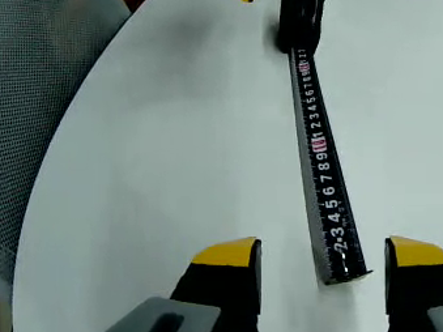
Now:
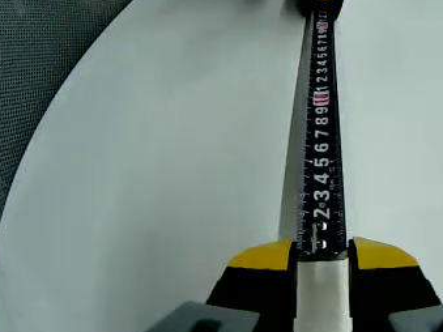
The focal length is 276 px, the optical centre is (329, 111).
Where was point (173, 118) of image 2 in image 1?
[174, 161]
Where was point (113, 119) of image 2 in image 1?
[111, 169]
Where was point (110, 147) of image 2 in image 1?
[115, 197]
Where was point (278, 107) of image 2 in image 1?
[275, 138]
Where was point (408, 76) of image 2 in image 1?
[386, 93]
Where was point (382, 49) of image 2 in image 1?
[358, 70]
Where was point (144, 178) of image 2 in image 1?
[158, 224]
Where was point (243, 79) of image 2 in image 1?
[235, 115]
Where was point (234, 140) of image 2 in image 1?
[240, 175]
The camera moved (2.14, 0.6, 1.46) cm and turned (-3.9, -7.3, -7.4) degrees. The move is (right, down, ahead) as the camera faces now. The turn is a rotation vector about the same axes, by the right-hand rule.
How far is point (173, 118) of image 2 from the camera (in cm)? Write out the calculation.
In image 1: (174, 161)
Lens distortion: too large to triangulate
Depth by eye ≈ 18.5 cm
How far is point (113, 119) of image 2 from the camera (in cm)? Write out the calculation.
In image 1: (111, 169)
Lens distortion: too large to triangulate
Depth by eye ≈ 17.4 cm
